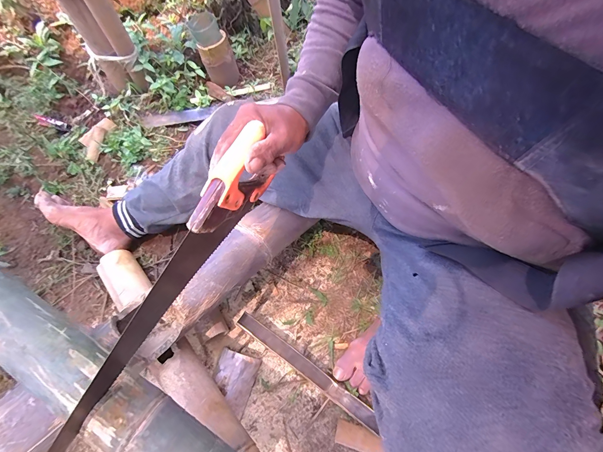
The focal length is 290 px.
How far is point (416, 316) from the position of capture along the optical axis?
0.238 meters

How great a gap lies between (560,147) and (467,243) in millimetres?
149

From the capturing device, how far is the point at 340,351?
564 mm

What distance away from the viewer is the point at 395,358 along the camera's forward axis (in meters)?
0.220

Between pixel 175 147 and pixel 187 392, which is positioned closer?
pixel 187 392

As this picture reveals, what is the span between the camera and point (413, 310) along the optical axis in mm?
247

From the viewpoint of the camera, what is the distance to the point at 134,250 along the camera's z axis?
2.222 ft

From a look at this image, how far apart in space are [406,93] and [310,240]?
445 mm

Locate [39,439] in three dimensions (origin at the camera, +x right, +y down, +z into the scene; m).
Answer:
(-0.342, 0.278, 0.380)

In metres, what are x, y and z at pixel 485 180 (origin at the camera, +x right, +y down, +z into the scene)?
(0.123, -0.031, 0.197)

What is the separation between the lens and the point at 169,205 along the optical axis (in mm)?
607

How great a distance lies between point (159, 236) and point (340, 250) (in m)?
0.425

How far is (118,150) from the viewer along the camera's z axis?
793mm

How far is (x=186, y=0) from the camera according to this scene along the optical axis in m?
0.866

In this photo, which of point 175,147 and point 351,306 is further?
point 175,147

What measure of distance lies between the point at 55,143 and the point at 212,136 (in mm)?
587

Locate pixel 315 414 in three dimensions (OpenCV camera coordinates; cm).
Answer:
(2.6, 34.0, 53.0)

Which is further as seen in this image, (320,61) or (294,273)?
(294,273)

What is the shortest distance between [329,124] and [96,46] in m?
0.700

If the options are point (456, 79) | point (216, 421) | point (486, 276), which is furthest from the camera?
point (216, 421)

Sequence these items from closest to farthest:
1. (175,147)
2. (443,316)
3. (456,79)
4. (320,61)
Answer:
(456,79) → (443,316) → (320,61) → (175,147)

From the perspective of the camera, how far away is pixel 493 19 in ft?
0.489

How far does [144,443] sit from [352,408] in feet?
1.091
